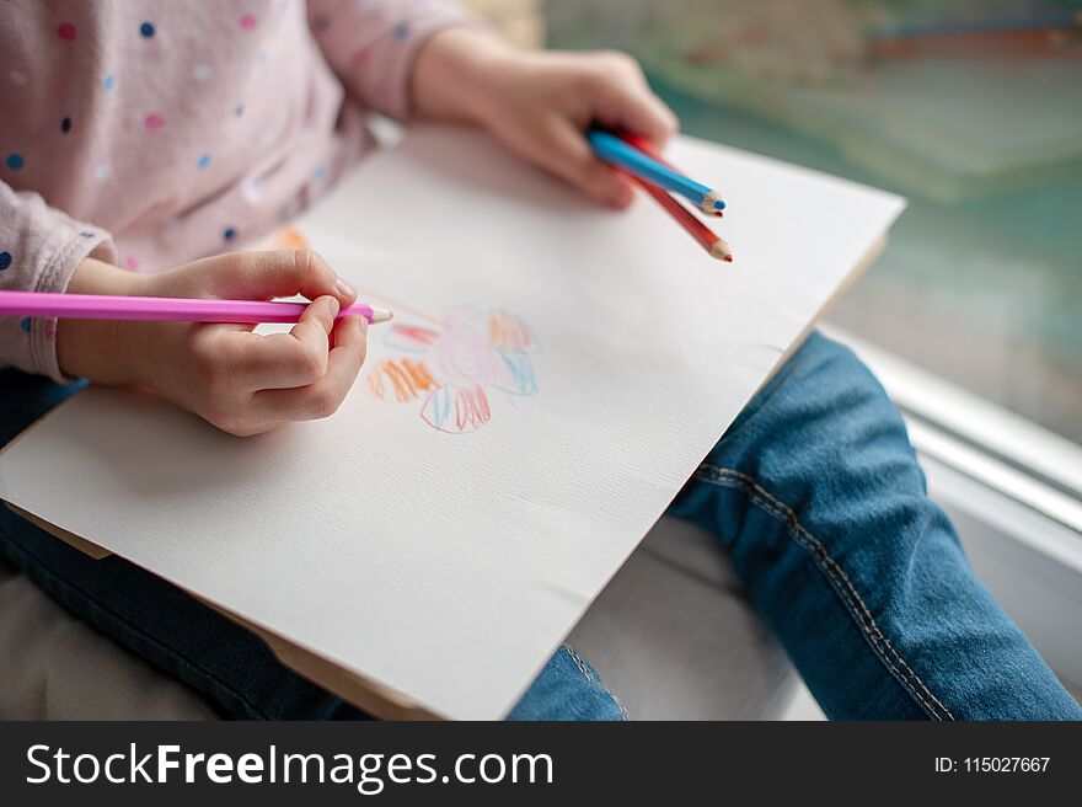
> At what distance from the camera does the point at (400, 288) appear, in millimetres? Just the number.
612
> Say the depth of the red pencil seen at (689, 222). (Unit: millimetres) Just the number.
578
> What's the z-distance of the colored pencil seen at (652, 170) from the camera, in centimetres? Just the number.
60.8
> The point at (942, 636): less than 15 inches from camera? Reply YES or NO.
NO
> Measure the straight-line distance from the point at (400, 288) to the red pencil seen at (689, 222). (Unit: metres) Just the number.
0.117
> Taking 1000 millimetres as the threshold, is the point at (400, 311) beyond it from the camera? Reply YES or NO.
NO
